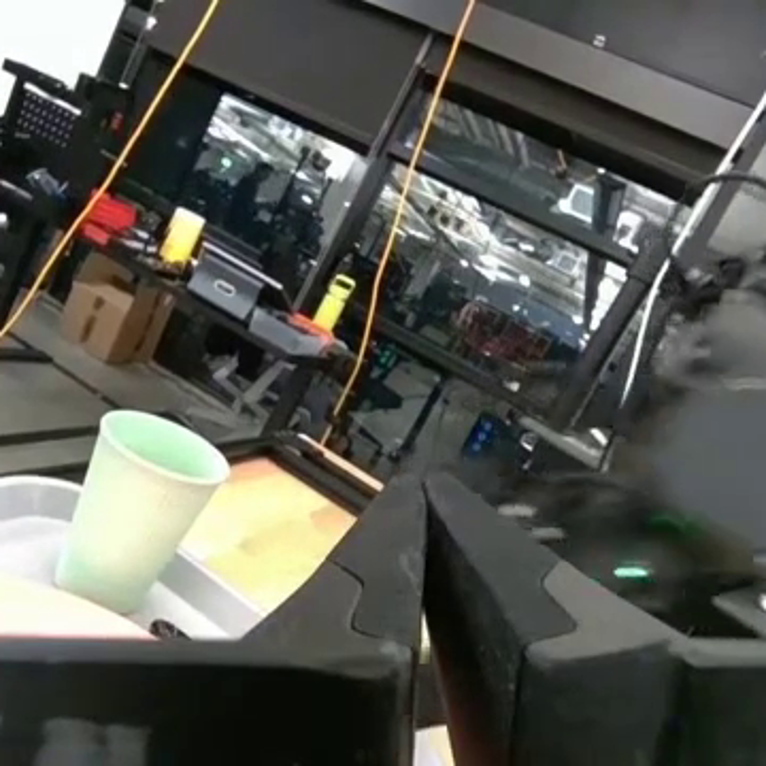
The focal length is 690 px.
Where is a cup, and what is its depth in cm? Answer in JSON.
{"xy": [158, 471], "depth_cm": 38.4}
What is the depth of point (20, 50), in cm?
309.2
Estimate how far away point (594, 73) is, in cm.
272.5
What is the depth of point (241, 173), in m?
3.518
